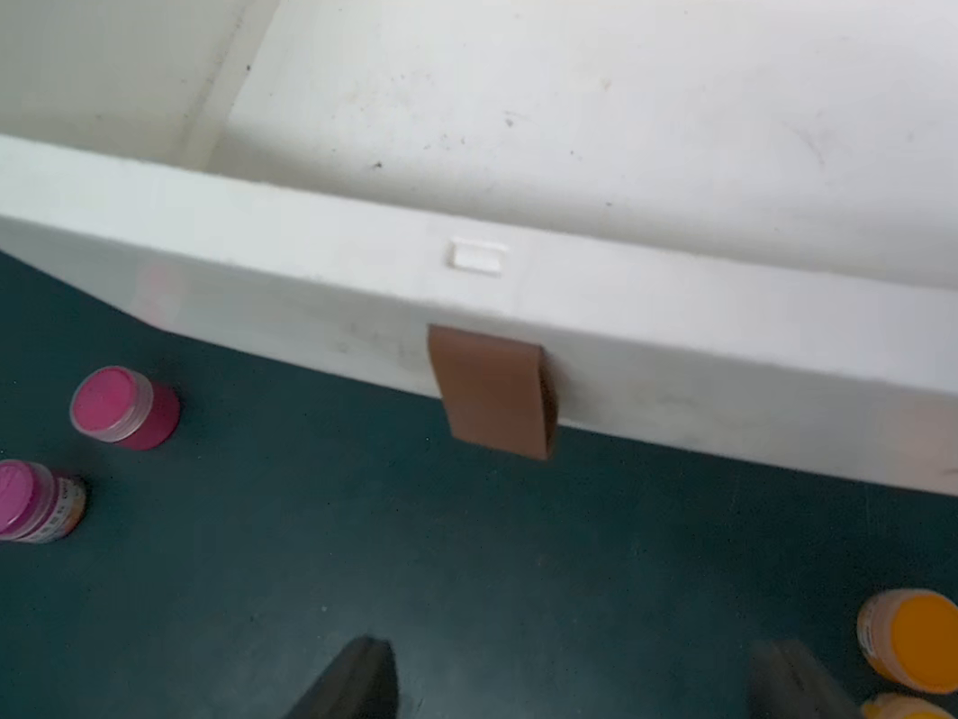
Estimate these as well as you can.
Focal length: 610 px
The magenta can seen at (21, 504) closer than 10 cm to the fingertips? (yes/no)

No

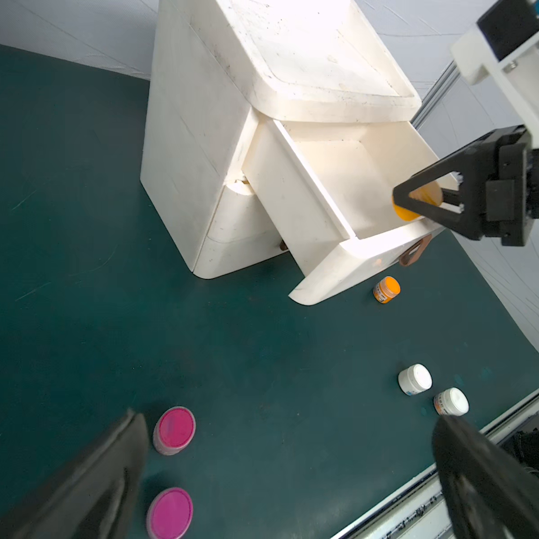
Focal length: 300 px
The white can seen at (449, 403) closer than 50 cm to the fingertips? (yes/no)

Yes

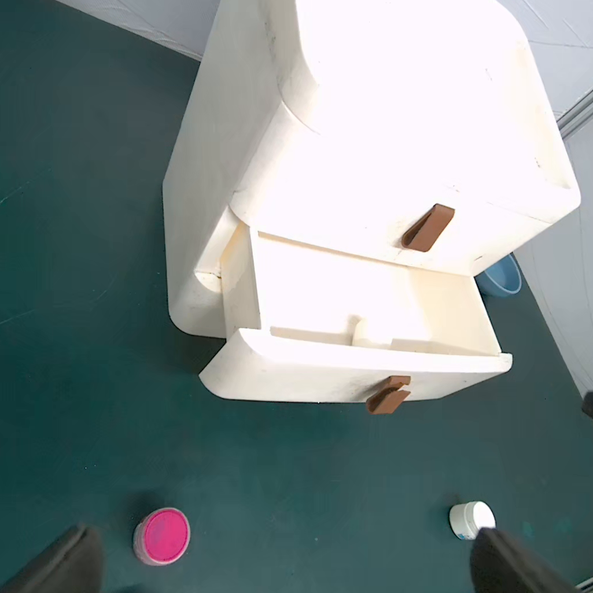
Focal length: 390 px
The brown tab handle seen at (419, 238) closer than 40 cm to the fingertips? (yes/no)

Yes

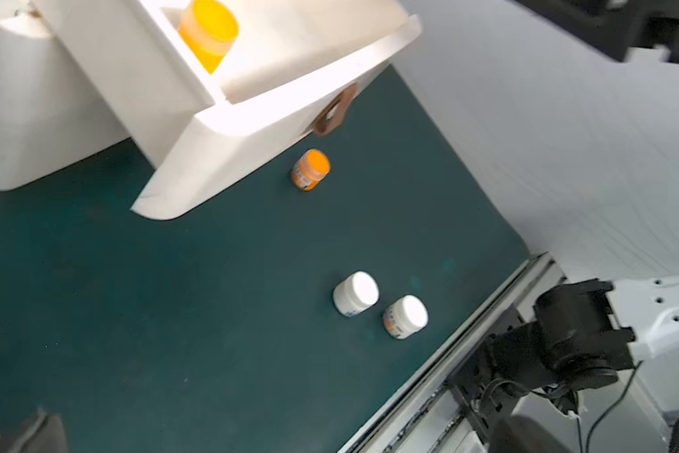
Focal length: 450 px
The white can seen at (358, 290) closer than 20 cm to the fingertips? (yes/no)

No

